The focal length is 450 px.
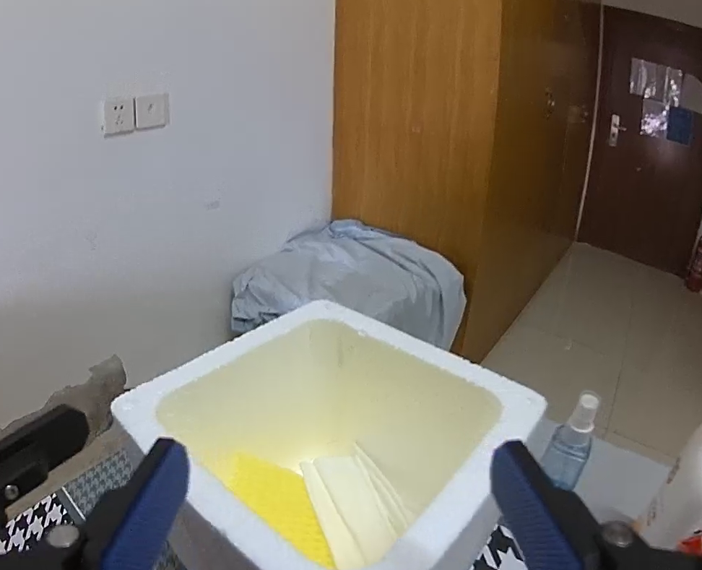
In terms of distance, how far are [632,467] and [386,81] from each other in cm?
130.3

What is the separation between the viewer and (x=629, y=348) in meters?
1.949

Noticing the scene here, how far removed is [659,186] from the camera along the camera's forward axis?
2824 millimetres

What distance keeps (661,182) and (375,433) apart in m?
3.605

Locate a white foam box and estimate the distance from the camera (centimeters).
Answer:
[338,555], 25.7 centimeters

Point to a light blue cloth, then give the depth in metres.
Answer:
[353, 281], 1.278 metres

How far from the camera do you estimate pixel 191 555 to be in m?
0.210

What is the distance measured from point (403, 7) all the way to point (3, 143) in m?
1.173

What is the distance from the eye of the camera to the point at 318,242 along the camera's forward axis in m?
1.504

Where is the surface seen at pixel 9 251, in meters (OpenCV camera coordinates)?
(-0.747, -0.092, 0.759)

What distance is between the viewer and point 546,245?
2327 millimetres

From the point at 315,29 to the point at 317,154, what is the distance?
1.467ft

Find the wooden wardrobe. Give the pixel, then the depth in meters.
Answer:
(410,85), 1.294 meters

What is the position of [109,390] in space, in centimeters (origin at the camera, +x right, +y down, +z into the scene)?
(-66.6, 28.0, 106.6)

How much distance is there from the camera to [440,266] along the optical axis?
1367mm

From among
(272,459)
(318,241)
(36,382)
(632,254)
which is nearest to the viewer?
(272,459)

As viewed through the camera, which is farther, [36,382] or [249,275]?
[249,275]

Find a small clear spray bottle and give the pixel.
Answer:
(568,447)

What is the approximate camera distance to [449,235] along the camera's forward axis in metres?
1.406

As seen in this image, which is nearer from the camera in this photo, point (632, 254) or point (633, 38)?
point (633, 38)

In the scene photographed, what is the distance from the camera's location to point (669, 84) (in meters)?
2.489
